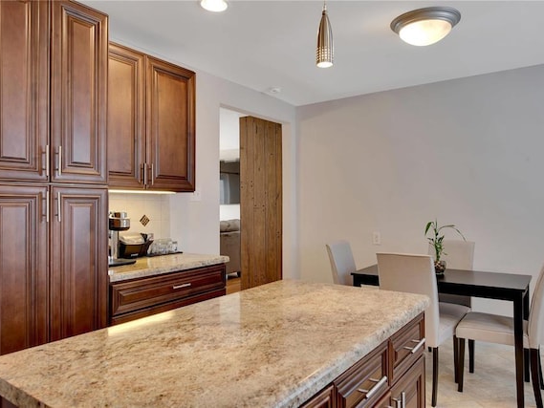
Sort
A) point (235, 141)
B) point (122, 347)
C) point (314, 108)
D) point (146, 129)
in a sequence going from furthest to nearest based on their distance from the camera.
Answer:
point (235, 141) → point (314, 108) → point (146, 129) → point (122, 347)

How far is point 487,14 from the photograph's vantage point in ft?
7.76

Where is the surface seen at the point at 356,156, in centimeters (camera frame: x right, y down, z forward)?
(93, -53, 423)

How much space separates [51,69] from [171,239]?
5.08 feet

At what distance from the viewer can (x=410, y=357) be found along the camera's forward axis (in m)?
1.42

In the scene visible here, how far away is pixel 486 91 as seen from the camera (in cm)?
352

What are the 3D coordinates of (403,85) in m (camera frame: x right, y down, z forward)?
(1.33, -1.20, 3.86)

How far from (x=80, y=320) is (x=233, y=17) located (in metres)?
1.97

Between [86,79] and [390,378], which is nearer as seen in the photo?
[390,378]

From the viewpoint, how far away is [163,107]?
8.93 feet

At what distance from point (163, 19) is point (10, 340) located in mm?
1992

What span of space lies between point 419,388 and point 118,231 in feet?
6.72

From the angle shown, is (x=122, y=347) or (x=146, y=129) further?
(x=146, y=129)

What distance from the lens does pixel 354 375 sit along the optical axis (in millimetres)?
1037

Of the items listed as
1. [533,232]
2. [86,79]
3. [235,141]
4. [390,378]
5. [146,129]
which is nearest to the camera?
[390,378]

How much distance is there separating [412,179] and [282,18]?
2224 mm

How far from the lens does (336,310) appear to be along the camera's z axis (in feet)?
4.41

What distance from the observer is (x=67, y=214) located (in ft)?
6.34

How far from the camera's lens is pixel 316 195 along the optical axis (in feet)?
14.8

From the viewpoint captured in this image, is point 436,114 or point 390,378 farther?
point 436,114

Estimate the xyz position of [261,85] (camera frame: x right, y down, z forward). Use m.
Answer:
(-0.10, -1.18, 3.81)

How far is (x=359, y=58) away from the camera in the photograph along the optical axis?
3111 millimetres

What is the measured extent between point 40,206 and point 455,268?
3021mm
